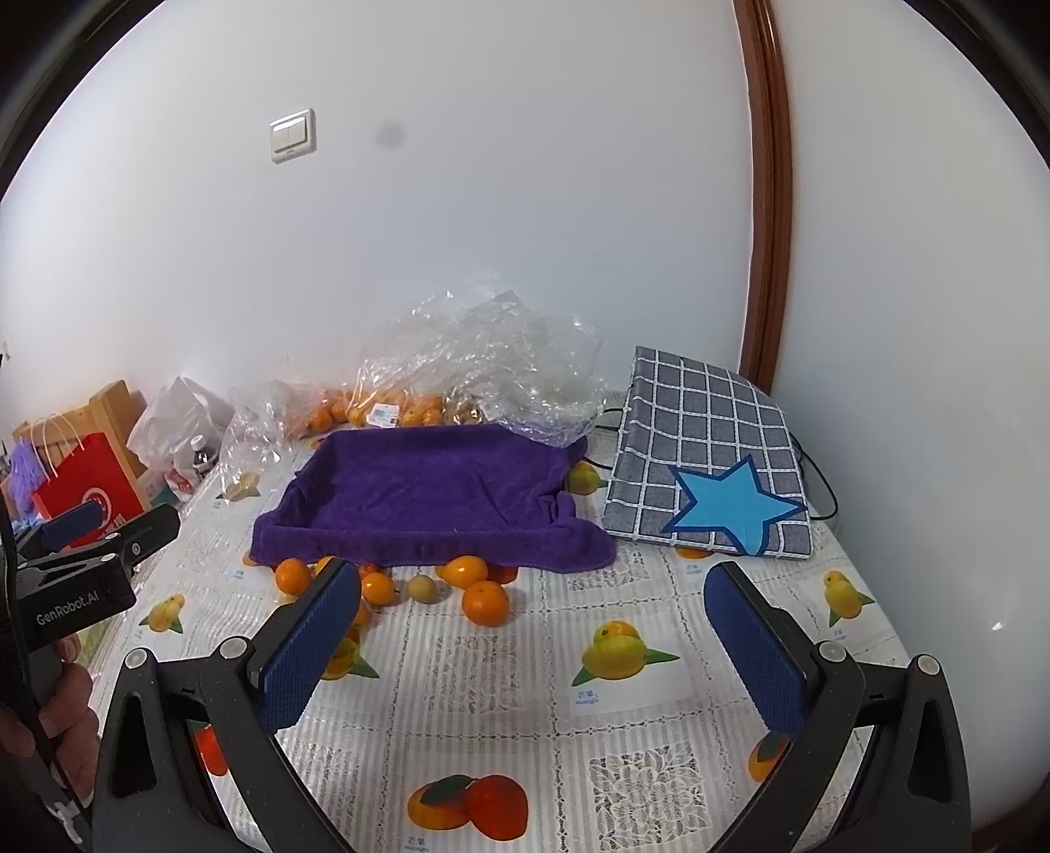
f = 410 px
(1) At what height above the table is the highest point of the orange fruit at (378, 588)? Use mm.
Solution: 24 mm
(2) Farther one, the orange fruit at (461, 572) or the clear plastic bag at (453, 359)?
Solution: The clear plastic bag
